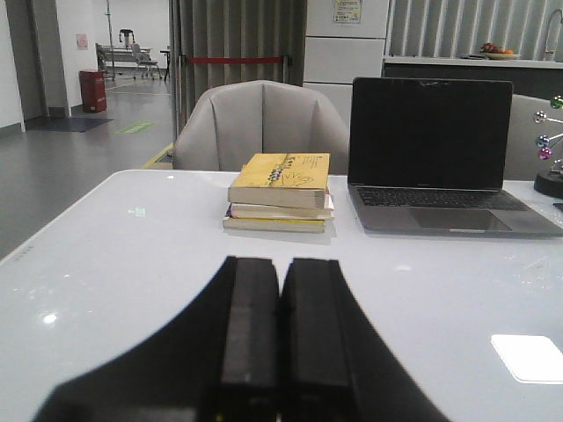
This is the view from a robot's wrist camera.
Which of the two, the point at (517, 119) or the point at (537, 303), is further from the camera?
Answer: The point at (517, 119)
Which would the camera see as farther away: the point at (117, 243) or the point at (275, 103)?
Answer: The point at (275, 103)
Please report the distance between the lens and the point at (139, 265). I need it in m.
Answer: 0.542 m
What is the distance between the camera and the point at (474, 347)? I need it in m.
Answer: 0.411 m
Estimate, in the real 3D scene, the distance from the point at (117, 243) to the point at (537, 303). I need it in m.
Answer: 0.530 m
What depth does the camera see the point at (435, 117) at? I need it in m.
Answer: 0.821 m
Give an estimate of the distance between the point at (275, 103) and the point at (435, 117). I need it in m.
Answer: 0.490 m
Next, the distance between the point at (517, 119) and the point at (139, 265). I need it in m.
Answer: 0.994 m
